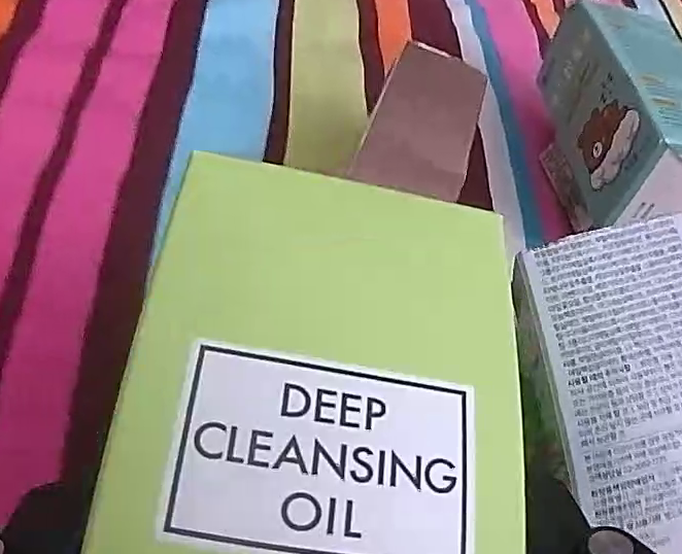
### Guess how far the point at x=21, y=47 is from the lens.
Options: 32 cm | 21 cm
21 cm

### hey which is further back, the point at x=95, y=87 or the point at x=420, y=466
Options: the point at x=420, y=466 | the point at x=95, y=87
the point at x=95, y=87

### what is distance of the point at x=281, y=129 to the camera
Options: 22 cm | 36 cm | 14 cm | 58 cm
22 cm

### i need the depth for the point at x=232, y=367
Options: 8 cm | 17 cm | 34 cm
8 cm

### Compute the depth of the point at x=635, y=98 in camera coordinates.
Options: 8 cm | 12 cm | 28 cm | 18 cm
18 cm

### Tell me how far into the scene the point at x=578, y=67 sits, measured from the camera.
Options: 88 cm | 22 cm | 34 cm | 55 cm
22 cm

